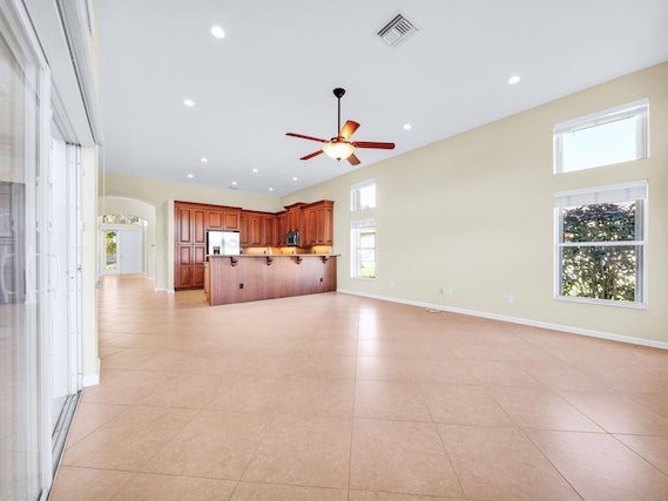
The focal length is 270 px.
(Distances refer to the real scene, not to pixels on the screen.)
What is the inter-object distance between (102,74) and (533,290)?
20.7 ft

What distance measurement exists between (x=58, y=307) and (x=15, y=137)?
153 cm

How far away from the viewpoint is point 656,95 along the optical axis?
9.74ft

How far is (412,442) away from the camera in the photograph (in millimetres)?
1542

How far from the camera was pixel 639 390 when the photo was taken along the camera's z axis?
2074 millimetres

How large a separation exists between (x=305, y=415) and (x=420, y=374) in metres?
1.13

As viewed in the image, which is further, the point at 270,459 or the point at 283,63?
the point at 283,63

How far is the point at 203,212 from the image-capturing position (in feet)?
27.2

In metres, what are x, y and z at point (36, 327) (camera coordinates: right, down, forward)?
(-1.37, 0.36, 1.28)

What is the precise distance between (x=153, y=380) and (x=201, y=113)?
372 centimetres

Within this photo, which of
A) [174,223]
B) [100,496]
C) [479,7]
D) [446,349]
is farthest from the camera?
[174,223]

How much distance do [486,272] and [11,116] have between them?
202 inches

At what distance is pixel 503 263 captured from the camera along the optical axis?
4208mm

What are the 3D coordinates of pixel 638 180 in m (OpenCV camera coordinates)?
(3.63, -0.84, 3.07)

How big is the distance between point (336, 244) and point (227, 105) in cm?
447

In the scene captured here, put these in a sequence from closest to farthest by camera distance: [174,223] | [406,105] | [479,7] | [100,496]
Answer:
[100,496]
[479,7]
[406,105]
[174,223]

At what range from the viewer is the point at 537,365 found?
255 centimetres

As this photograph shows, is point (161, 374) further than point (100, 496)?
Yes

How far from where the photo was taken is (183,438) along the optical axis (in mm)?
1613

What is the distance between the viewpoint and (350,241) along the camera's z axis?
711cm

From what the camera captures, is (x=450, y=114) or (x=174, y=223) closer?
(x=450, y=114)

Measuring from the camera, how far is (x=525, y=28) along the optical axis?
2.51 metres

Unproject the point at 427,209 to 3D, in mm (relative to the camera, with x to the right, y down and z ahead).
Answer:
(1895, -824, 5308)
